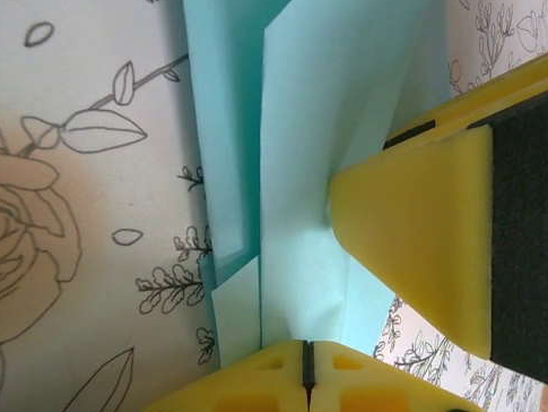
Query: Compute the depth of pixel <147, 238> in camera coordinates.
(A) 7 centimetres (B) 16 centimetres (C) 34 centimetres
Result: A
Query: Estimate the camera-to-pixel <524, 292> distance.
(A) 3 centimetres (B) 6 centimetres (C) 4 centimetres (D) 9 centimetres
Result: B
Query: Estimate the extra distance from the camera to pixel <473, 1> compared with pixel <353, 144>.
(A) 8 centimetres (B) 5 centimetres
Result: B
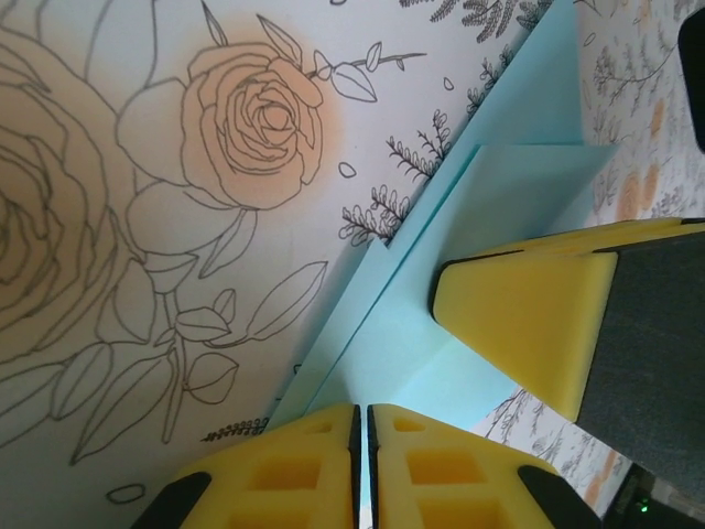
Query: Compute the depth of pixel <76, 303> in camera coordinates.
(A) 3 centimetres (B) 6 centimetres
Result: B
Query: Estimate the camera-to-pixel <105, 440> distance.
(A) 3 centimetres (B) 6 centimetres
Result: B
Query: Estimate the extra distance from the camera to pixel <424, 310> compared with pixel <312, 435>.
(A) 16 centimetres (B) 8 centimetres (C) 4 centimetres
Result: C
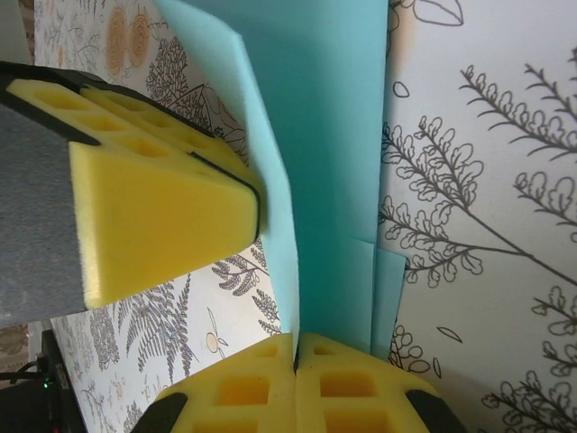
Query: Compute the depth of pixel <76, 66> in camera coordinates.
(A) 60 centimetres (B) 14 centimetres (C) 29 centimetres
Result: C
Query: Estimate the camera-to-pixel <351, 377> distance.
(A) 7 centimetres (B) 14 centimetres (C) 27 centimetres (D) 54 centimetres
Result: A
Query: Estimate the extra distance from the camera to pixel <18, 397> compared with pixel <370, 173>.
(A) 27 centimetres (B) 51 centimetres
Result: A
